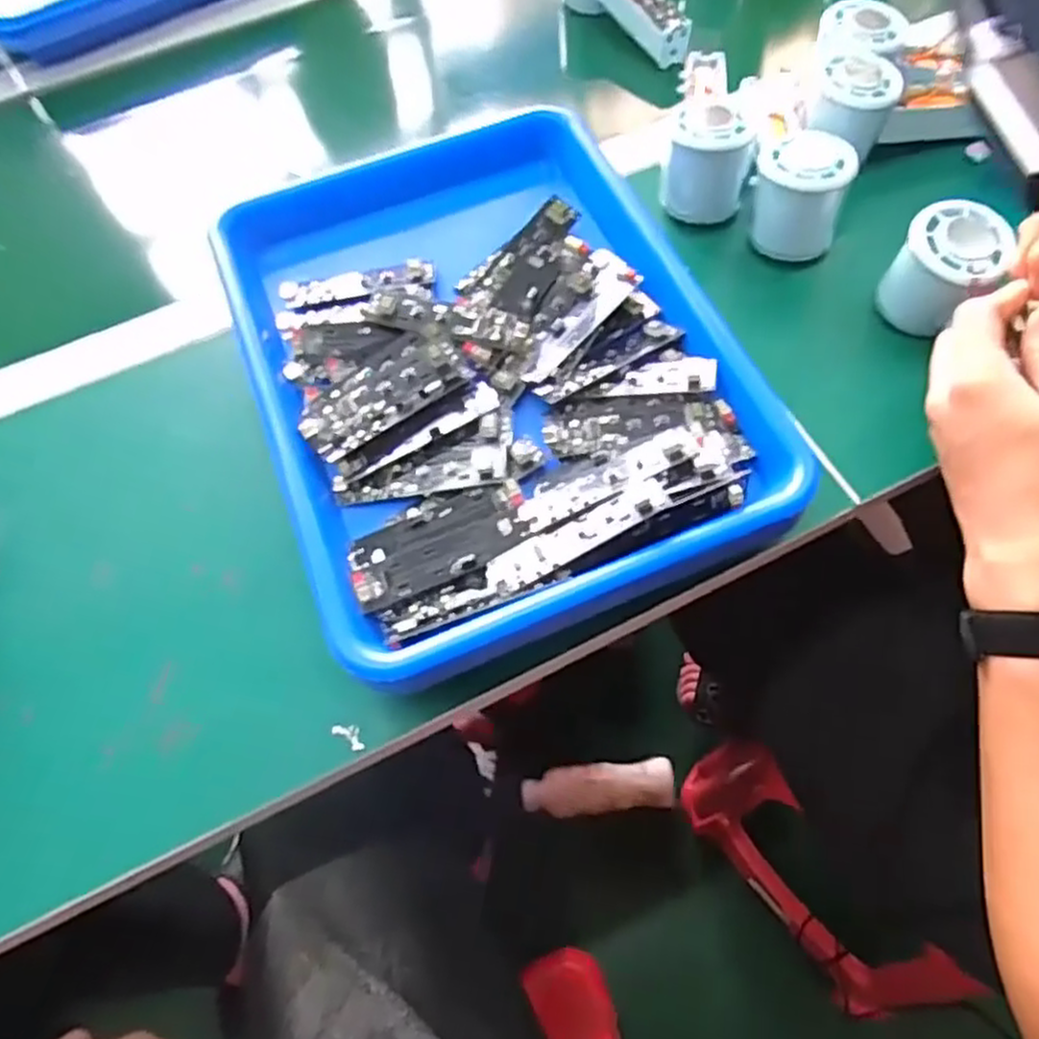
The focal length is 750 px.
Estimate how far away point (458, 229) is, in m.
0.418
